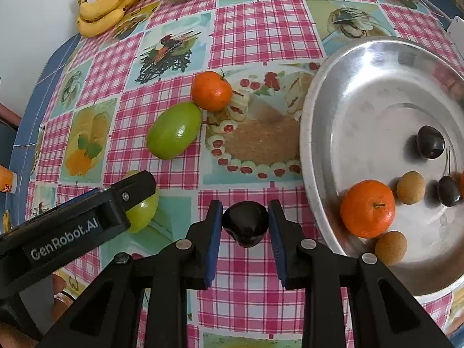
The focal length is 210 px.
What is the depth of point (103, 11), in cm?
27.8
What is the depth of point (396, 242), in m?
0.103
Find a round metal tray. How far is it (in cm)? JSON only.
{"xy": [372, 95], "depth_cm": 15.6}
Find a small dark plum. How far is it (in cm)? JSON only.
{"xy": [244, 219], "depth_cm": 10.8}
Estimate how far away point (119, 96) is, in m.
0.225
